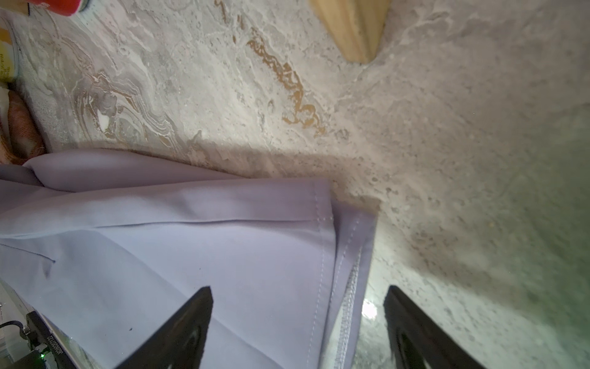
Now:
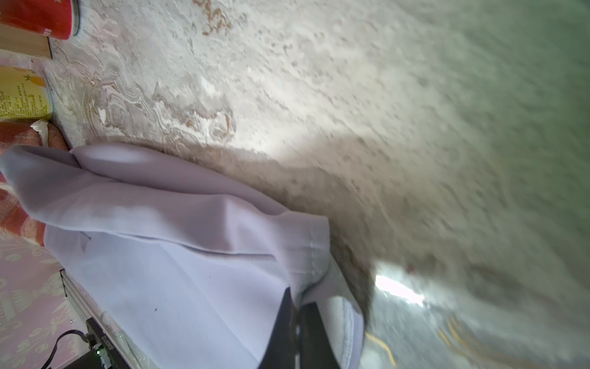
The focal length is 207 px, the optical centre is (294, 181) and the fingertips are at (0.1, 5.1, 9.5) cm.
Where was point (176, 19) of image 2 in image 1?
[247, 83]
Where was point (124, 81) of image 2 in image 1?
[149, 104]
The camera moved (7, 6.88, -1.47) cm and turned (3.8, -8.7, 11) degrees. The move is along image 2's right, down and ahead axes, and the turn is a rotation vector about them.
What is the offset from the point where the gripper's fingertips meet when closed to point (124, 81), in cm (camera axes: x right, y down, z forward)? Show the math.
Match in image 1: (149, 104)
Lens distortion: small
With the camera's turn undone = (149, 104) rotated by (-3.8, 8.7, -11) degrees = (184, 148)
Shift in y = 148 - 81 = 67 px
Pixels from centre = 148 - 181 = -33 px
Depth = (focal length * move down - pixels from centre * move ahead) / shift = (207 * 6.88 - (-33) * (-1.47)) / 67 = (1424.16 - 48.51) / 67 = 1375.65 / 67 = 20.5 cm
Right of the camera: about -16.9 cm
Down from the camera: about -9.1 cm
From the fingertips = (right, down, depth) - fingertips = (-16.9, -9.1, 20.5) - (0.1, 5.1, 9.5) = (-17.0, -14.2, 11.0) cm
Between the fingers? no
